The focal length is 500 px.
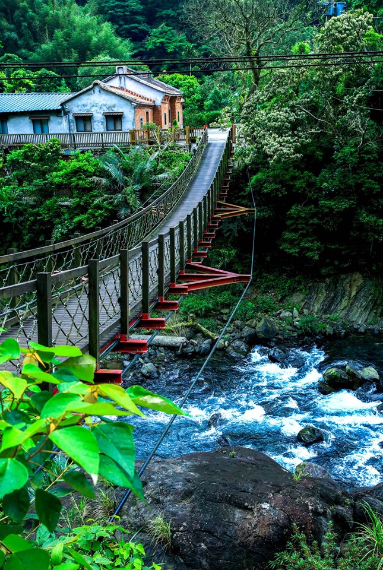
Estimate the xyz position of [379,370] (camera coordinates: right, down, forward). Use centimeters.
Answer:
(474, 215, 1266)

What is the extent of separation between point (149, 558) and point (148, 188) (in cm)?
1363

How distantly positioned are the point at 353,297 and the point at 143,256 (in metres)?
11.4

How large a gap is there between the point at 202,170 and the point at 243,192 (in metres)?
2.80

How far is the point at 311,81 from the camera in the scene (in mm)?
14750

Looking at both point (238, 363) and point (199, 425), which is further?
point (238, 363)

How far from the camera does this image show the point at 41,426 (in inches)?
34.2

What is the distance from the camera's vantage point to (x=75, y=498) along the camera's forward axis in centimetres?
631

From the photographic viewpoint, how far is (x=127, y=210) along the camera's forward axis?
16828 mm

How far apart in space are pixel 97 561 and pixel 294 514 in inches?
179

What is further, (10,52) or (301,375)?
(10,52)

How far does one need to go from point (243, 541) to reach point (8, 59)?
34187 mm

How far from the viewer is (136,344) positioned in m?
5.36

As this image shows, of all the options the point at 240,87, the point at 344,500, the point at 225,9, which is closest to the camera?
the point at 344,500

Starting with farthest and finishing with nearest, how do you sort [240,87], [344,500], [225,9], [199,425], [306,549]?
[240,87], [225,9], [199,425], [344,500], [306,549]

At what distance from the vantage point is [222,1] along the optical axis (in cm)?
1866

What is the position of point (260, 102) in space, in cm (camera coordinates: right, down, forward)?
(218, -573, 1578)

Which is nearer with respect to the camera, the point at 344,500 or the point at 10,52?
the point at 344,500

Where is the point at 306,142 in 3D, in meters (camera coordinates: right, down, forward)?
(3.49, -4.35, 15.31)

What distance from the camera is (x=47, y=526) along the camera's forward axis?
3.08 ft

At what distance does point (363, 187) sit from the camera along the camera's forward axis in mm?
14766

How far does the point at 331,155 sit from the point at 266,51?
47.8 ft

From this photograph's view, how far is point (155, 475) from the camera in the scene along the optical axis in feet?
22.4
